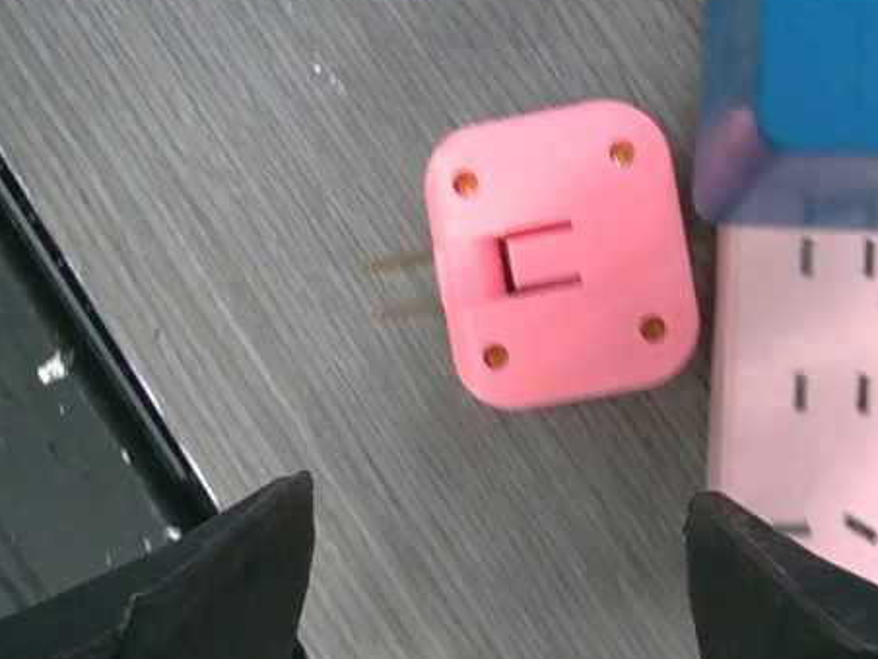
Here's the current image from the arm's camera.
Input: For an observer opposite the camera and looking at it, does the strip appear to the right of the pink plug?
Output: no
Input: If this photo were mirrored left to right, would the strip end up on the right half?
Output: no
